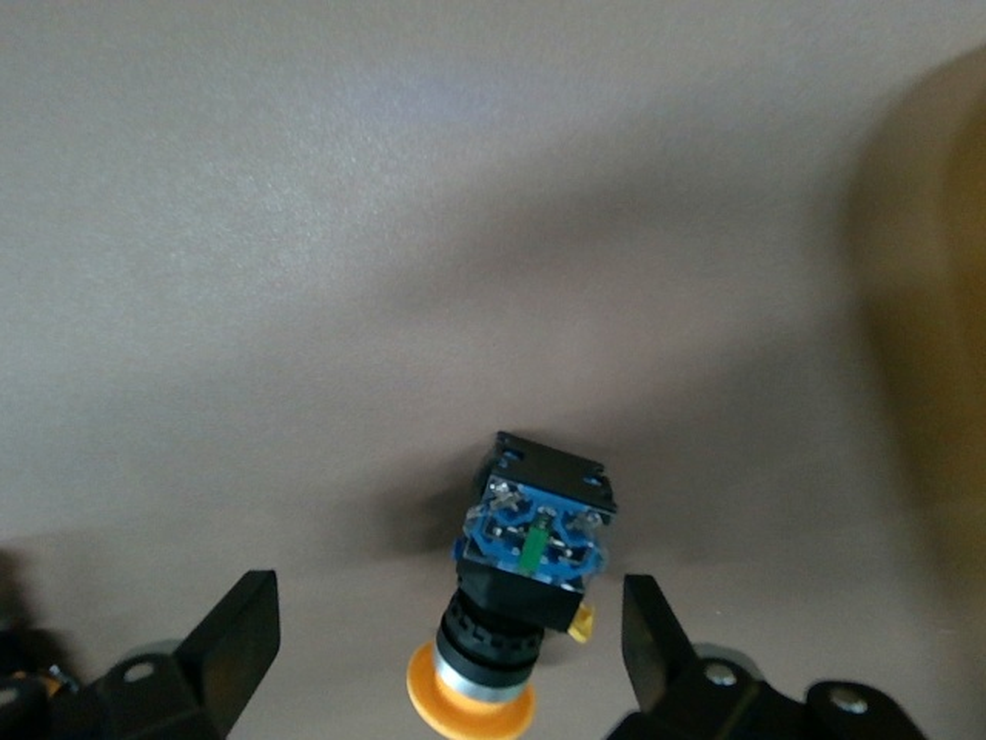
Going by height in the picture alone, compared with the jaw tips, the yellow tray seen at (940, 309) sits higher.
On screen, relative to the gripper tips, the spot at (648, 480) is higher.
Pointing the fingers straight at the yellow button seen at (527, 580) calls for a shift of 0.018 m right and 0.009 m up.
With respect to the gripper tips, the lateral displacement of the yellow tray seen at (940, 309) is 0.124 m right.
